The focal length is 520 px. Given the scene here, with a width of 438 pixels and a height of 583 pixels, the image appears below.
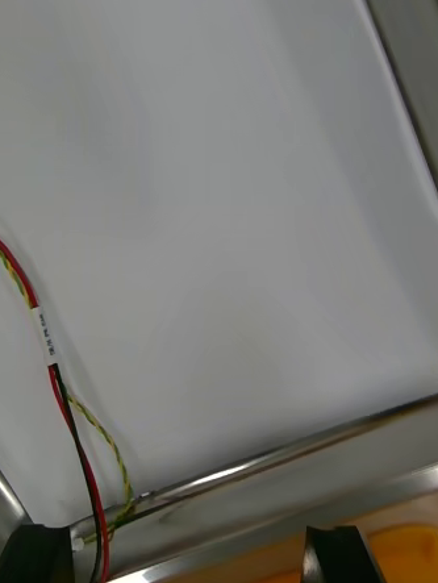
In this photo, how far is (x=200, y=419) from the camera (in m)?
0.22

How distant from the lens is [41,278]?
0.20 metres

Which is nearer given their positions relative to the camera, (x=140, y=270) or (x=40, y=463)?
(x=140, y=270)

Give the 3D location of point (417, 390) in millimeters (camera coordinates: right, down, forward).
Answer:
(77, 38, 206)

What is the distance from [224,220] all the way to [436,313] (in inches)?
3.37

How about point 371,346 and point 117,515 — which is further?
point 117,515

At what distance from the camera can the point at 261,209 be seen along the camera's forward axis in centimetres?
18.6

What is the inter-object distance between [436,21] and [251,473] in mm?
174

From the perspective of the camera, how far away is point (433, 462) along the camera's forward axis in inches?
7.41

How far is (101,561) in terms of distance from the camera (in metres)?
0.21

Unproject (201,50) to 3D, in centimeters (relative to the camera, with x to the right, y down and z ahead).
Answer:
(-0.6, -7.8, 16.8)

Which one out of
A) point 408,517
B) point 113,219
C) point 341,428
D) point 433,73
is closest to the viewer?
point 433,73

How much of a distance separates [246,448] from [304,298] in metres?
0.07

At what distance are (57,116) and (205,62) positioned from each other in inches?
2.13

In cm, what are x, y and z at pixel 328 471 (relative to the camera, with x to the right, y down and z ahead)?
(4.2, 7.0, 20.4)

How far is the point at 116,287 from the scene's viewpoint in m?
0.20

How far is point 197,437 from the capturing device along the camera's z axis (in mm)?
220

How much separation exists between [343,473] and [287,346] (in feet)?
0.17

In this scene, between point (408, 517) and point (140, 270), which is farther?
point (408, 517)

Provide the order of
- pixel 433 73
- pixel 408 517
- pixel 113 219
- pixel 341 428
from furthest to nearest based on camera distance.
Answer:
1. pixel 408 517
2. pixel 341 428
3. pixel 113 219
4. pixel 433 73

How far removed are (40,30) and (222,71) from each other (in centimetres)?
6.2

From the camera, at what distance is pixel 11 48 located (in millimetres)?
169

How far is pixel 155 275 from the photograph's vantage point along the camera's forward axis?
0.20 metres
